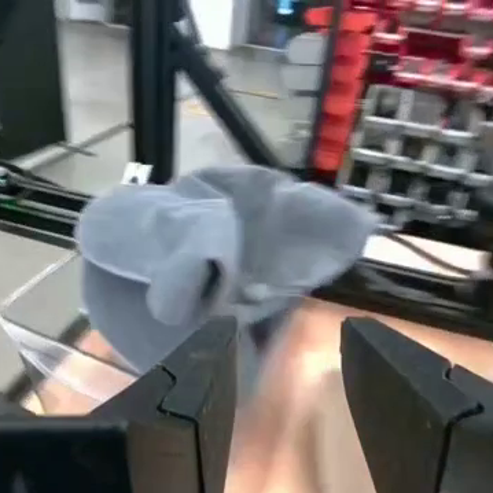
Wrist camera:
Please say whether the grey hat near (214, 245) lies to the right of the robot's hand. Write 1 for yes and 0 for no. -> 0
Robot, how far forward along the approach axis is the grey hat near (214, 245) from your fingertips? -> 0.084 metres.
